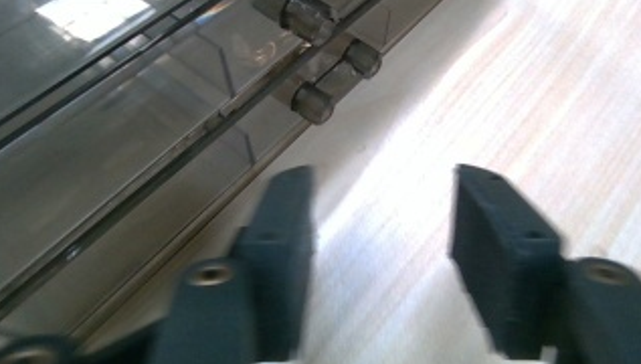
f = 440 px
Q: Check whether the distance from the camera to the box seen at (116, 83) exceeds 1.7 inches. (yes/no)
A: Yes.
Q: Please report the distance between the lens and pixel (567, 67).
A: 7 inches.
Q: depth of pixel (174, 227)
A: 5 inches.
